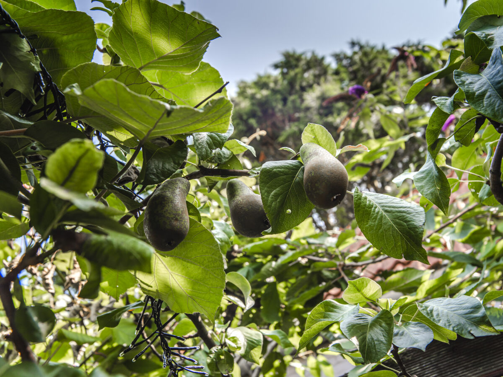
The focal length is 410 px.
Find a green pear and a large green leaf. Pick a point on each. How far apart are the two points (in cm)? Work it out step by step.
Green pear: at (167, 214), depth ≈ 47.4 cm
Large green leaf: at (151, 110), depth ≈ 44.1 cm
Offset across the image ≈ 11.4 cm
Depth offset = 47.4 - 44.1 = 3.3 cm
Straight-line distance = √(offset across the image² + depth offset²) = √(11.4² + 3.3²) = 11.9 cm
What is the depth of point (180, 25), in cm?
57.0
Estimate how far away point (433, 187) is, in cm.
63.1
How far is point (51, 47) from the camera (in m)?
0.58
